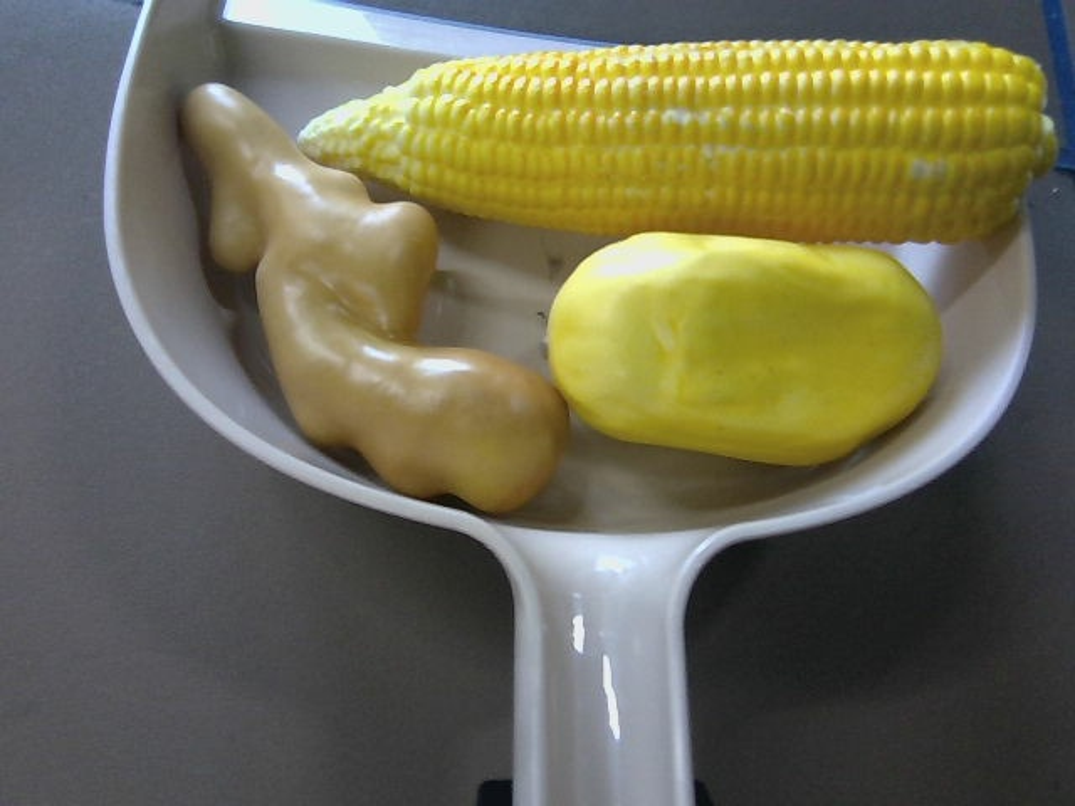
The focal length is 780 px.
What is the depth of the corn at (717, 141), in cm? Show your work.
Real span: about 18.6 cm
Edge pixels: (299, 141), (1055, 141)
Span in pixels = 1055 - 299 = 756 px
Distance from the camera = focal length * real span / span in pixels = 780 * 18.6 / 756 = 19.2 cm
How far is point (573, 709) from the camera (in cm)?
13.0
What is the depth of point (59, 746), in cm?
17.6
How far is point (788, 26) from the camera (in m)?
0.28
